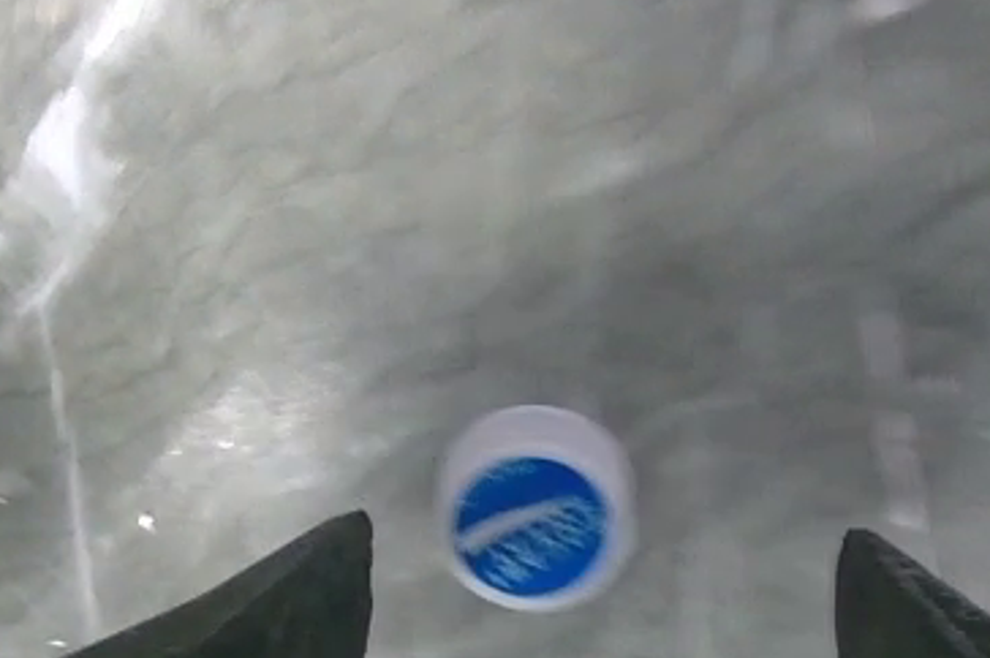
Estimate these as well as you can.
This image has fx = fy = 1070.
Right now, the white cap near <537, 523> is 18 millimeters from the gripper tips.
